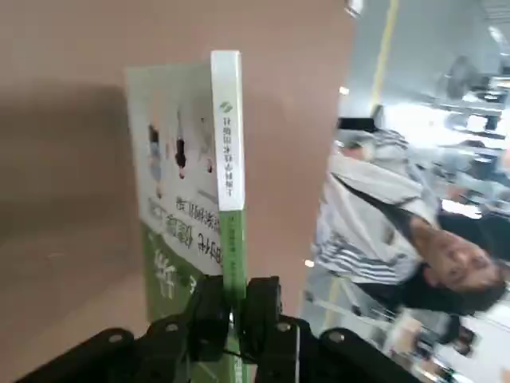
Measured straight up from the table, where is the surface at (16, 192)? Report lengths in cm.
0.0

